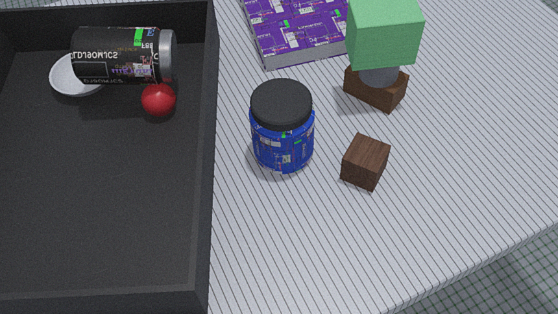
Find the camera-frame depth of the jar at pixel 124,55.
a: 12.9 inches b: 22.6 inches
b
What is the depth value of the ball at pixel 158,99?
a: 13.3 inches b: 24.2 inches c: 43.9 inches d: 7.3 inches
b
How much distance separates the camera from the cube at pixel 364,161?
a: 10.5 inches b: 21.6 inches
b
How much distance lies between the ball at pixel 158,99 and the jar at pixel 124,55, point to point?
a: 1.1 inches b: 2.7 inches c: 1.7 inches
b
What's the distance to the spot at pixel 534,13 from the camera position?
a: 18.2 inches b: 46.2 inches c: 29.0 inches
c
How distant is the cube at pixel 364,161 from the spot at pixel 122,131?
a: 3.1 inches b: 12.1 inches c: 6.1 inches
b
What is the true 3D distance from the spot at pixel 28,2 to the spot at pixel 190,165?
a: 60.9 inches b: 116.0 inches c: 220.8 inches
a
